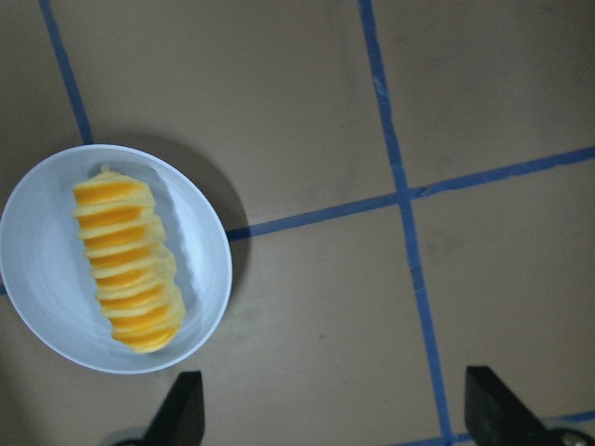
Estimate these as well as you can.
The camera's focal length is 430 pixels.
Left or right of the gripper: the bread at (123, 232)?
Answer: left
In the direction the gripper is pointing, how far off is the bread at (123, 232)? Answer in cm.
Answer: 17.6 cm
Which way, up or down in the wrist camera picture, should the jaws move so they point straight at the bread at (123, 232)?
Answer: up
